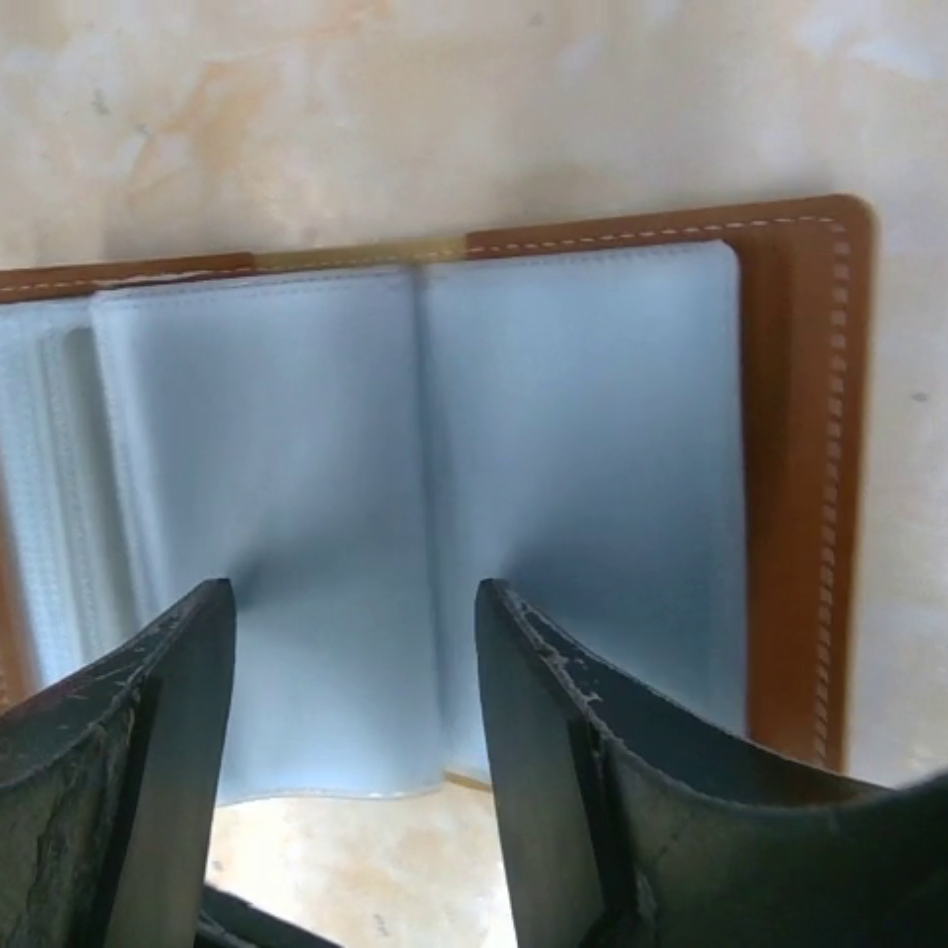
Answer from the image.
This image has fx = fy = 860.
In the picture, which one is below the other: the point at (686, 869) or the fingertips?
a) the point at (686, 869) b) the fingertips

a

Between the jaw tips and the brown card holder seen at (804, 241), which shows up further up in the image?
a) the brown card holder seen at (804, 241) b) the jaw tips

a

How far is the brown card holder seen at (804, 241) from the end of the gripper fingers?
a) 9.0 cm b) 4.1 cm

a

